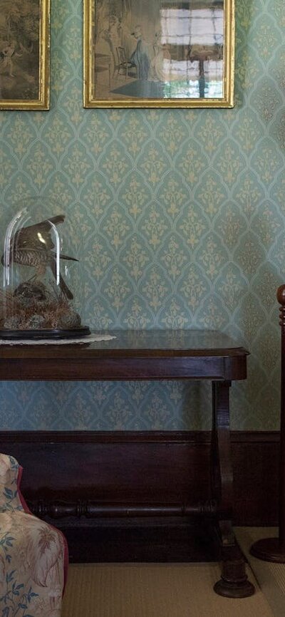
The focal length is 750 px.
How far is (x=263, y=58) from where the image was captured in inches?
132

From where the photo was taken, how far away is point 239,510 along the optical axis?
11.1ft

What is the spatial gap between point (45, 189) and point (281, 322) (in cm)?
122

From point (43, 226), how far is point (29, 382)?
75cm

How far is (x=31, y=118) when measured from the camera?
3.35m

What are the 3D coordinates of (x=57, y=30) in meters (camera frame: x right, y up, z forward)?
(-0.38, 1.24, 3.34)

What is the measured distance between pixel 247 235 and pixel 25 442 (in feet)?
4.45

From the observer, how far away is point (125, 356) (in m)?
2.62

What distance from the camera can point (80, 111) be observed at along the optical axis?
11.0ft

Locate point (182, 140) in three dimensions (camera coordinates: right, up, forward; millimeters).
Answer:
(180, 754, 3359)

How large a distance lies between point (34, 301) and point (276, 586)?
4.52 feet

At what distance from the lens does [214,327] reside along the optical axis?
338 cm

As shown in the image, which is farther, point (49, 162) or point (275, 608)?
point (49, 162)

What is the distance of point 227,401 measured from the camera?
2.85 metres

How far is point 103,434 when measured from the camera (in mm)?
3359

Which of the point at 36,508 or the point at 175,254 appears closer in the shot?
the point at 36,508

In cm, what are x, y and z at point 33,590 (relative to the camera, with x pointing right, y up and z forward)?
(-25, -64, 170)

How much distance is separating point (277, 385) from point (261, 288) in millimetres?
446

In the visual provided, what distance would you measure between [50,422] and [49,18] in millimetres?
1791

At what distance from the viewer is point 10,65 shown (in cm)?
332

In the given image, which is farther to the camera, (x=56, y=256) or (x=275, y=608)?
(x=56, y=256)
